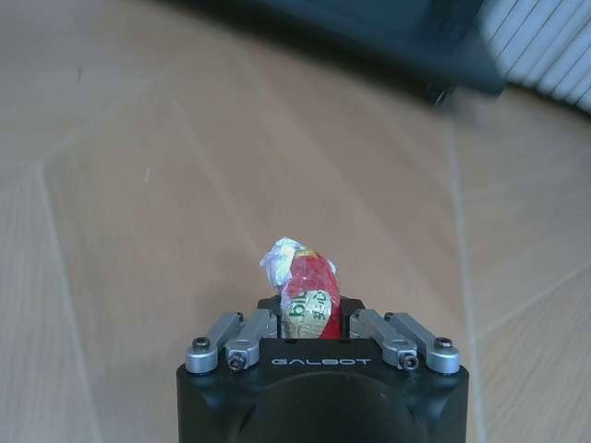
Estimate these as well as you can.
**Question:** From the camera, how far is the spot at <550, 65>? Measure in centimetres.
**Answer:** 72.1cm

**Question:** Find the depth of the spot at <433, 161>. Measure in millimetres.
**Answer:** 484mm

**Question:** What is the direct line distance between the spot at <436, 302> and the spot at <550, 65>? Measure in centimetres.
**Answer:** 68.1cm

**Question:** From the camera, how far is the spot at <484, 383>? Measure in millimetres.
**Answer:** 289mm

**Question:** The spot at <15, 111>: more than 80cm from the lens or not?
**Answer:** no

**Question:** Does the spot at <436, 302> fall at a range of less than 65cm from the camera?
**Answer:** yes

